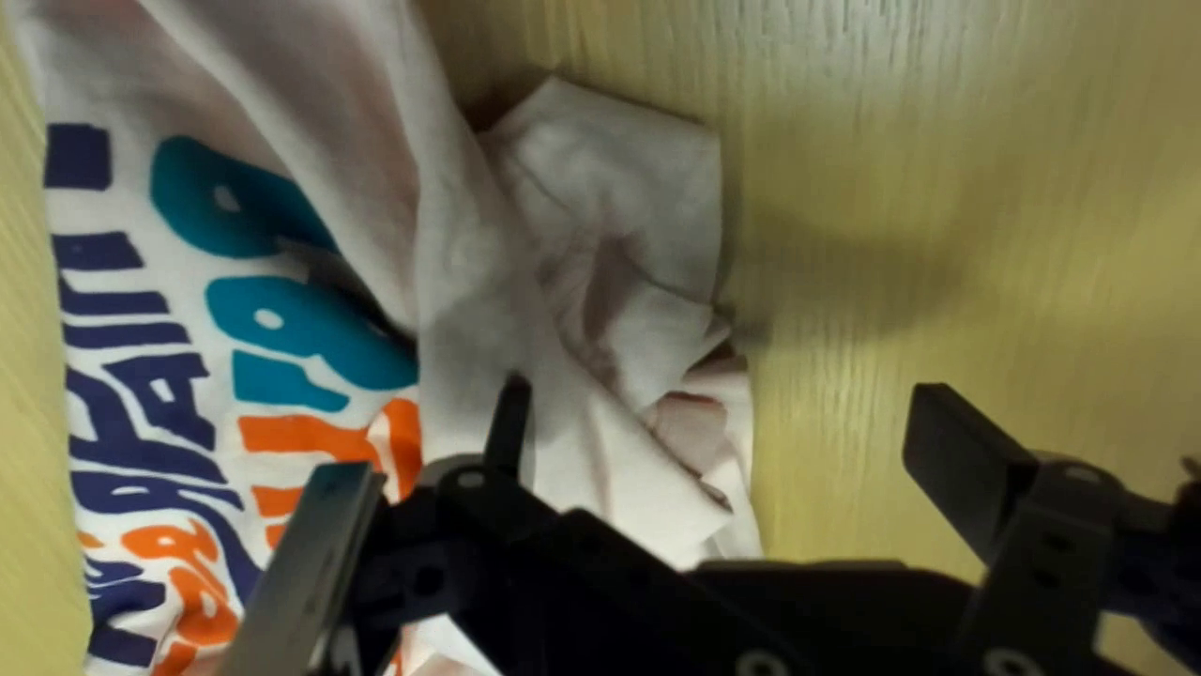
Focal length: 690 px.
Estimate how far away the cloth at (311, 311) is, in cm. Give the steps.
Real size ≈ 15.4 cm
Endpoints: (64, 341), (716, 263)
Apparent size = √((716 - 64)² + (341 - 263)²) = 657 px
Distance from the camera = focal length × real size / apparent size = 690 × 15.4 / 657 = 16.2 cm
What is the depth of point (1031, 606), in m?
0.079
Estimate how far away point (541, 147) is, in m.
0.165
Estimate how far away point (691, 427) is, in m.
0.197
